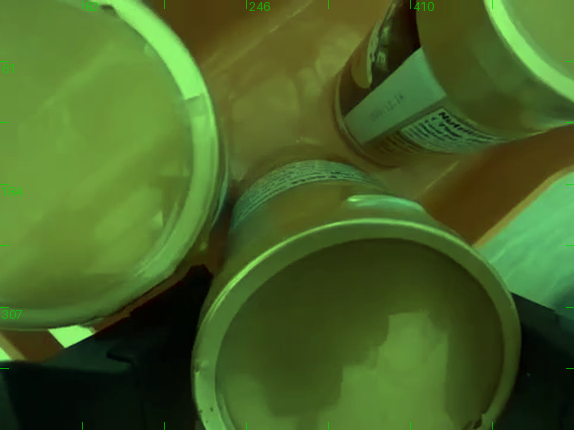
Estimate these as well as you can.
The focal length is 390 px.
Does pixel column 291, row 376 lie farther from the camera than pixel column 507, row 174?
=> no
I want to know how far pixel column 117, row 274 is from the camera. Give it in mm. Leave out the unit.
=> 62
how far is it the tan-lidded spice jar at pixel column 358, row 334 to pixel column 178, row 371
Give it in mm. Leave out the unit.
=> 35
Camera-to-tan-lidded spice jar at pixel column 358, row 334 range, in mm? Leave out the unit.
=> 71
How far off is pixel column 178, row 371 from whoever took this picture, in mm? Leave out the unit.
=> 73
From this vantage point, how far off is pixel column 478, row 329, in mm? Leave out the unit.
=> 70
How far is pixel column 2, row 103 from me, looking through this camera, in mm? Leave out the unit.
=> 57
